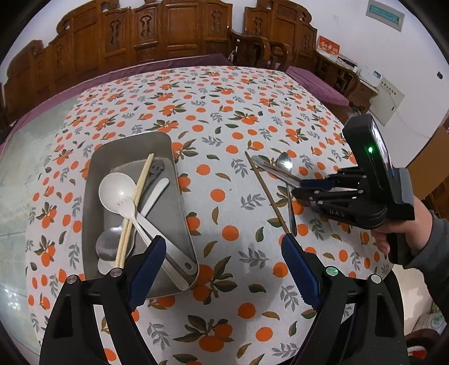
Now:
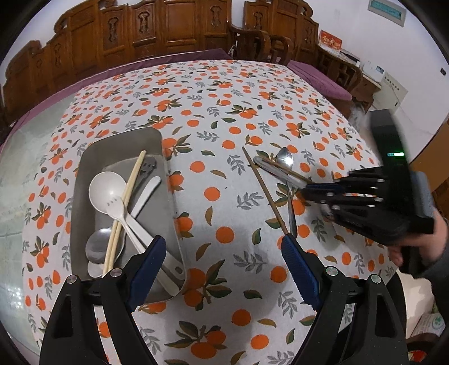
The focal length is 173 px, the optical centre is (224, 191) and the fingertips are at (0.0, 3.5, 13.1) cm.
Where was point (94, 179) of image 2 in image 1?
[103, 180]
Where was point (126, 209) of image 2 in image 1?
[136, 208]
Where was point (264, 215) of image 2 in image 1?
[266, 215]
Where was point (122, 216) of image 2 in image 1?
[133, 215]
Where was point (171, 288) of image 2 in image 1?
[180, 284]
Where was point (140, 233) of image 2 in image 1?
[151, 231]
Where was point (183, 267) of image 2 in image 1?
[193, 263]
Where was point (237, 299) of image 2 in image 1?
[243, 293]
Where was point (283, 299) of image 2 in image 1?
[285, 293]
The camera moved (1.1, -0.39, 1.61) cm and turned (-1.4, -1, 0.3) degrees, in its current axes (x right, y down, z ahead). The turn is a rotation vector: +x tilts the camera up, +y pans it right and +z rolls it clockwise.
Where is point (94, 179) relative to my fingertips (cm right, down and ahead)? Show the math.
Same point in image 1: (103, 180)
Lens distortion: too large to triangulate
Estimated depth ≈ 18.1 cm
Right of the camera ≈ -17.2 cm
Down from the camera ≈ -1.5 cm
Offset = (right, down, depth) - fingertips = (-17.2, -1.5, 18.1) - (0.0, 3.5, 13.1) = (-17.2, -5.0, 5.0) cm
Is that point where the fingertips would close? no
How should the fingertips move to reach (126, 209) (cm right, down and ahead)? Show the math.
Same point in image 1: (136, 208)
Lens distortion: too large to triangulate
Estimated depth ≈ 18.2 cm
Right of the camera ≈ -11.7 cm
Down from the camera ≈ 2.2 cm
Offset = (right, down, depth) - fingertips = (-11.7, 2.2, 18.2) - (0.0, 3.5, 13.1) = (-11.7, -1.3, 5.1) cm
Is that point where the fingertips would close? no
